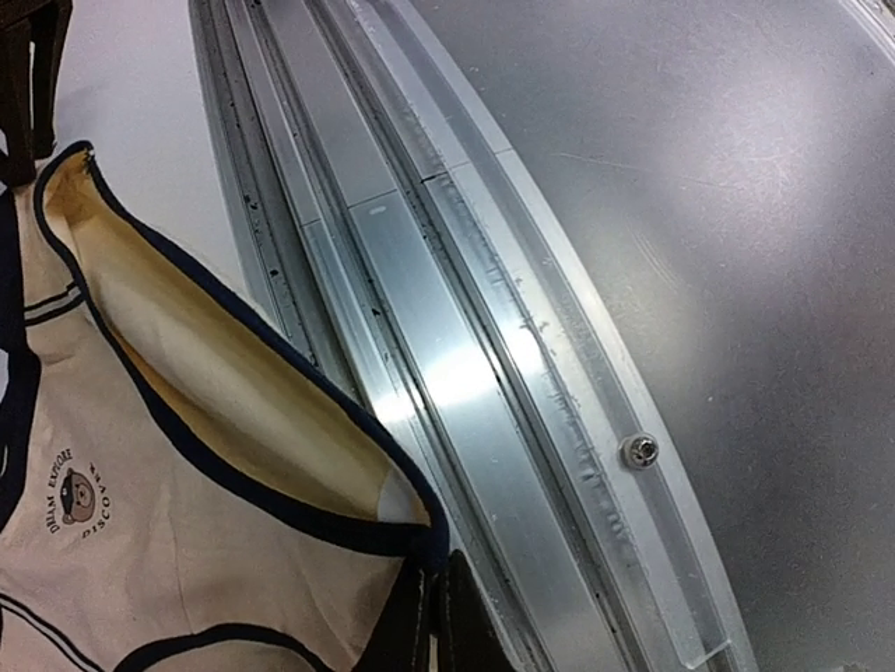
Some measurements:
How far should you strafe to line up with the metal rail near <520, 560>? Roughly 2.8 cm to the right for the metal rail near <520, 560>.
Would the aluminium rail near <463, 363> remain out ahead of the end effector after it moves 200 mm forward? no
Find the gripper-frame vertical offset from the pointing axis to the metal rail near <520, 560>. For the arm to point straight at the metal rail near <520, 560>, its up/down shift in the gripper's frame is 3.9 cm down.
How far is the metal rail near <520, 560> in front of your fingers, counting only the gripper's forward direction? About 3.2 cm along the axis.
